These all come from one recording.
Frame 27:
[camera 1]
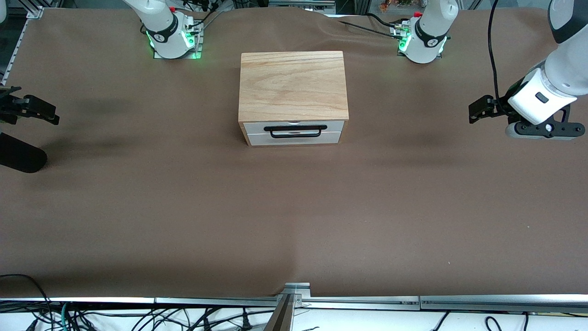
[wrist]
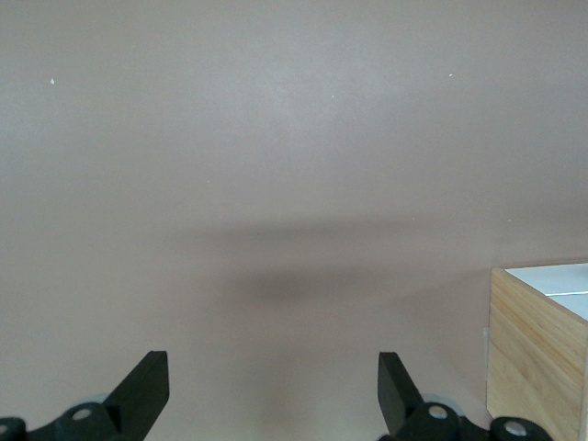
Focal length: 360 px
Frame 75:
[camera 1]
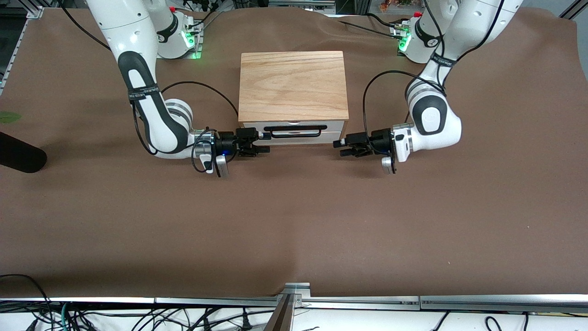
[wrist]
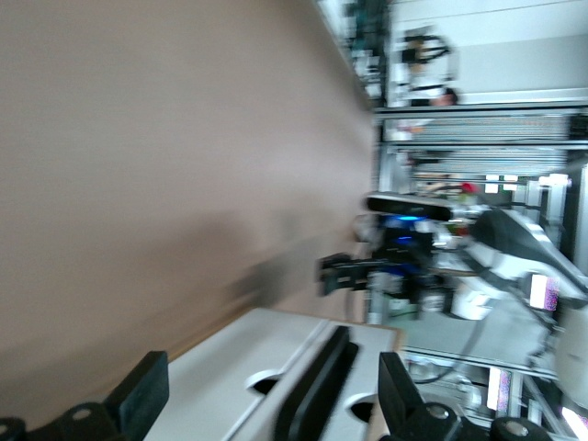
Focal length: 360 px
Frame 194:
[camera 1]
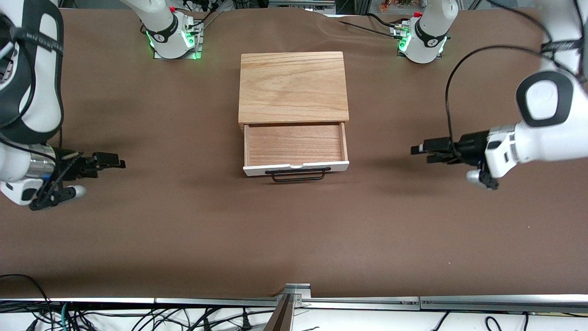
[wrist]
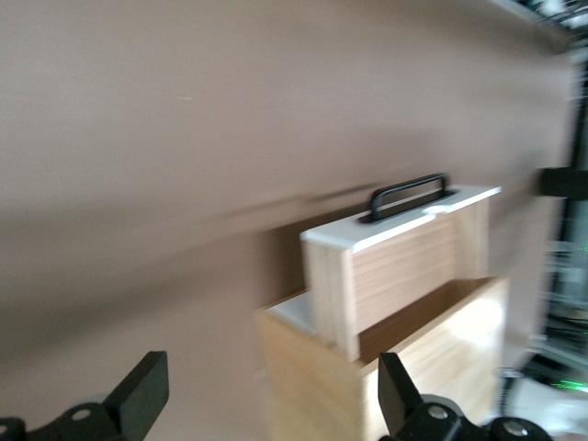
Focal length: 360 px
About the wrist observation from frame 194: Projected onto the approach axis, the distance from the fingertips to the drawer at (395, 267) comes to 0.400 m.
